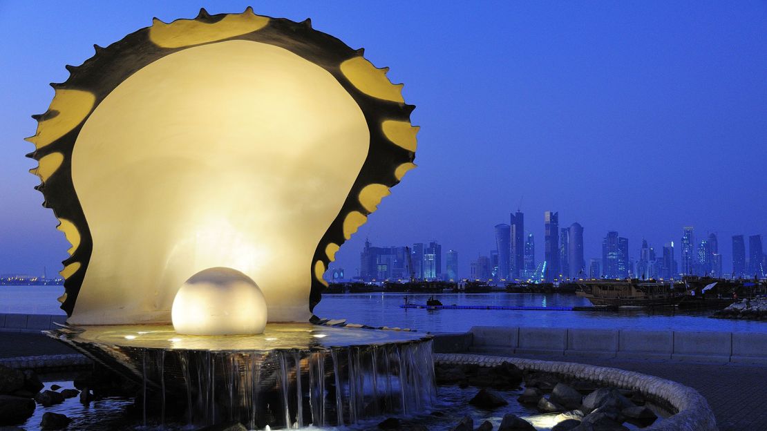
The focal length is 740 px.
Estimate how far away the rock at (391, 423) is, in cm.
864.1
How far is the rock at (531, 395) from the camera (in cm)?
1049.2
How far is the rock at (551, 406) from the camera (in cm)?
991.4
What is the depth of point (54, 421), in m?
8.844
